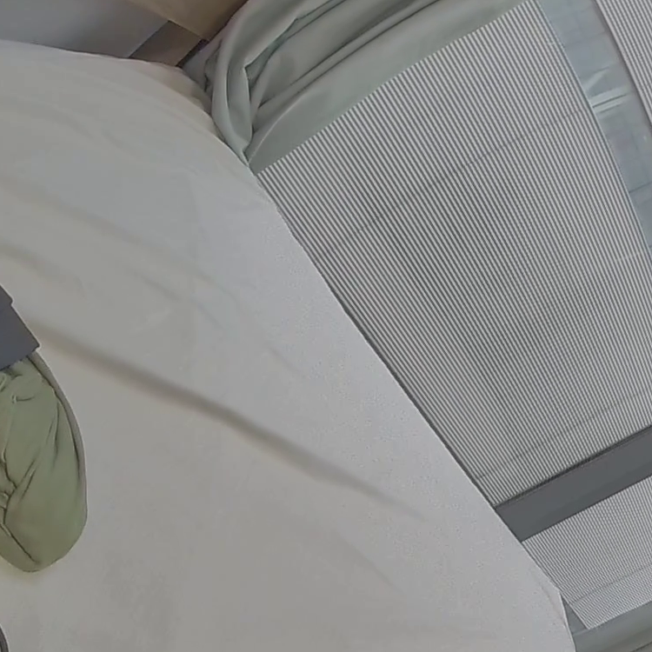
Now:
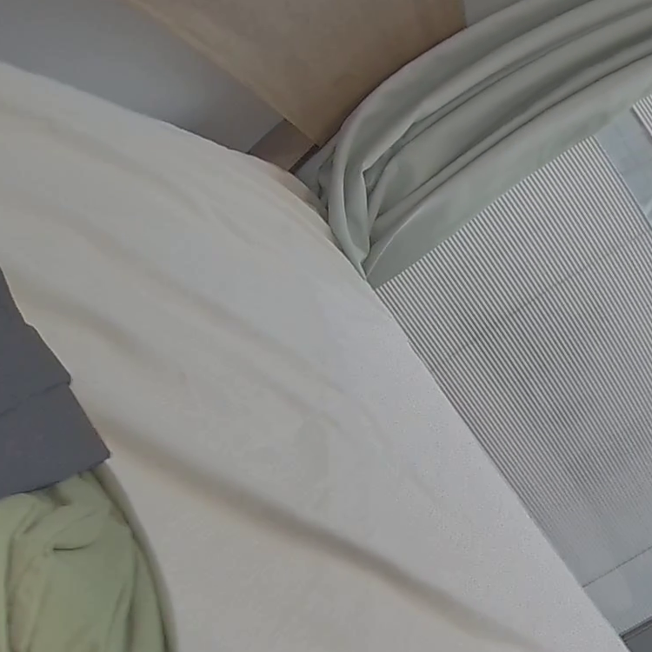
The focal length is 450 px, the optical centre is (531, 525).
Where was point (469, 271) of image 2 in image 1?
[350, 155]
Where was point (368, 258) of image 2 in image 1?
[250, 145]
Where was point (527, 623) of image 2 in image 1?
[374, 474]
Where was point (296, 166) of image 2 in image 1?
[183, 60]
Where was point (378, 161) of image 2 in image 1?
[261, 55]
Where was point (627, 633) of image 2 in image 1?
[502, 501]
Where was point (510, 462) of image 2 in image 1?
[387, 338]
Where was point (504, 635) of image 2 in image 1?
[346, 480]
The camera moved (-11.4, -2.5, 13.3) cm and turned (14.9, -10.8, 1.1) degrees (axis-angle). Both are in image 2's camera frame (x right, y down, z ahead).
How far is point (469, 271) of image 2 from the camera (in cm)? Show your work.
Match in image 1: (350, 155)
Lens distortion: too large to triangulate
Depth ~ 94.8 cm
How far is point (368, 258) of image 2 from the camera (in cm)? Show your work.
Match in image 1: (250, 145)
Lens distortion: too large to triangulate
Depth ~ 82.9 cm
